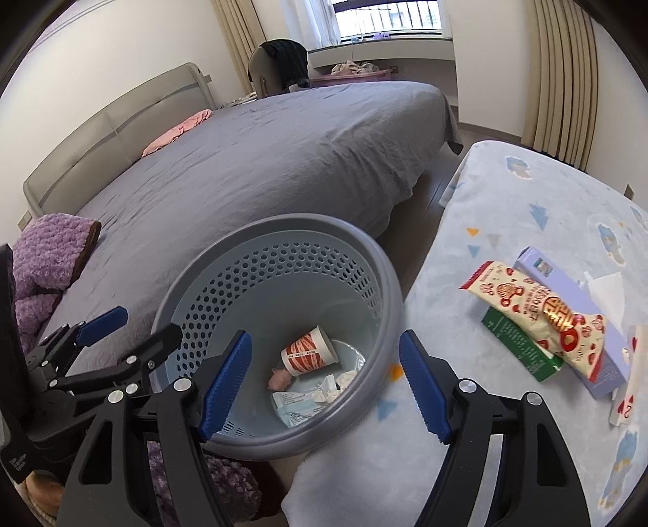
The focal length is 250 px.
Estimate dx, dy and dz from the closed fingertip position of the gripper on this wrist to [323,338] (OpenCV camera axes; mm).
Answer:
(-5, 63, 266)

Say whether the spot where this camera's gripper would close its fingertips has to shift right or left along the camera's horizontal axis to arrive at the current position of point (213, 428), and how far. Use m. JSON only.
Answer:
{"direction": "left", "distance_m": 0.039}

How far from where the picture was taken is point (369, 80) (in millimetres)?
1562

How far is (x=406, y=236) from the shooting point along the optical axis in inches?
34.52

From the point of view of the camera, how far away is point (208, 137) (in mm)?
828

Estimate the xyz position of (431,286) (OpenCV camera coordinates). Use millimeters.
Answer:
(94, 9, 209)

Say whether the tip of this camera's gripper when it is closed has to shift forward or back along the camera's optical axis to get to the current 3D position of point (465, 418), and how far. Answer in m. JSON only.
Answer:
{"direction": "back", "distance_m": 0.071}

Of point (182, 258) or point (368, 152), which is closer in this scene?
point (182, 258)

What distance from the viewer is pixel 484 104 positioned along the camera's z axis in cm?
118.9

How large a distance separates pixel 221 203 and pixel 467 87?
188.7 cm

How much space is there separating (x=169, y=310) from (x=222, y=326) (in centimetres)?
9.3

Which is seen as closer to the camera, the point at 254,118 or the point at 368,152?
the point at 368,152

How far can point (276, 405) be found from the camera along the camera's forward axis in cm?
37.8

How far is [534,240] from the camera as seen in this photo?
21.1 cm

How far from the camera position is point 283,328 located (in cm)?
41.4

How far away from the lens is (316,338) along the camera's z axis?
39.7 centimetres

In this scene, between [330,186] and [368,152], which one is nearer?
[330,186]

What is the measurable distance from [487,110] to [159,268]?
6.715ft

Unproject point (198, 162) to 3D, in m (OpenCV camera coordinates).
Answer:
(-0.345, -0.308, 0.560)

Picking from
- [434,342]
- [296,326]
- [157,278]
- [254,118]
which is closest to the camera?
[434,342]

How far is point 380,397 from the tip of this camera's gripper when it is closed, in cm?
7.0

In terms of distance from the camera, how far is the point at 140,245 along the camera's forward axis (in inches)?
13.59

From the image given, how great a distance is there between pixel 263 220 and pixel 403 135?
1.720 ft

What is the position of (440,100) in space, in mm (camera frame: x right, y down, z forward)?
(453, -700, 728)

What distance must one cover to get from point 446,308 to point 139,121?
2345 mm

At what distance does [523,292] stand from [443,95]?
1.040 m

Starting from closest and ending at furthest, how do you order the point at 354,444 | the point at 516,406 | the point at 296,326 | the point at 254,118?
the point at 516,406, the point at 354,444, the point at 296,326, the point at 254,118
